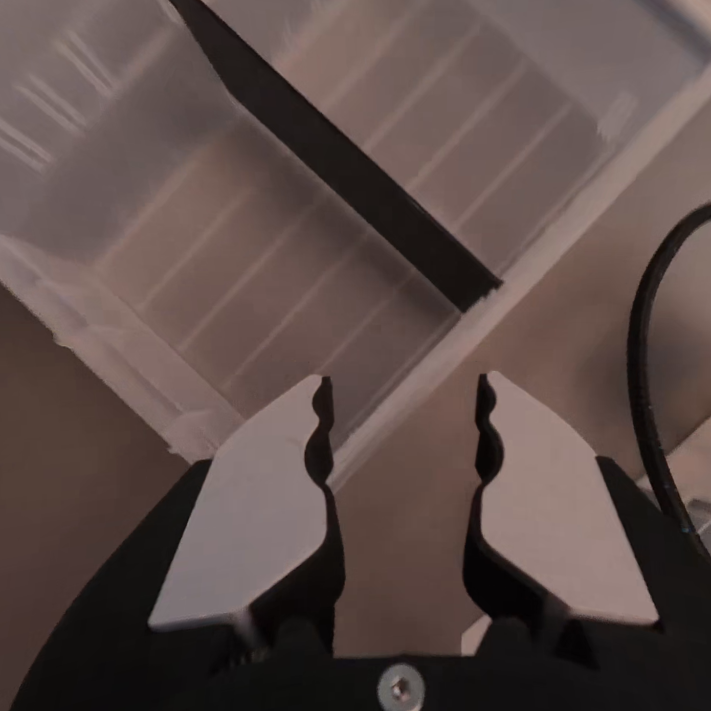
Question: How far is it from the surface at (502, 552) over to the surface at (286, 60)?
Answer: approx. 29.6 centimetres

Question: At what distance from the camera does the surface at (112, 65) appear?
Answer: approx. 21.4 centimetres

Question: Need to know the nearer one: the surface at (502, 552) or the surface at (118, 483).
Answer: the surface at (502, 552)

